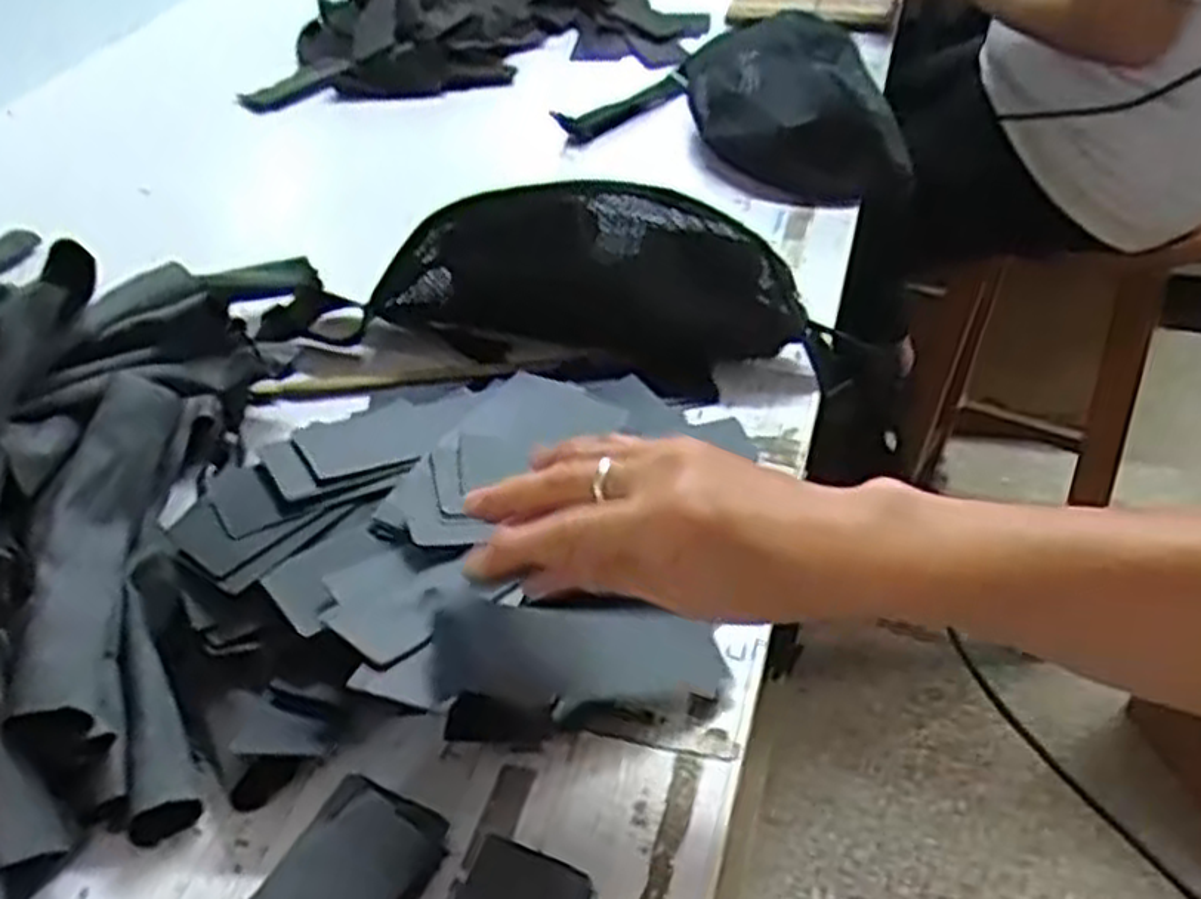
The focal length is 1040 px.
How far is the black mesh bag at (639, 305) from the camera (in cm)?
66.3
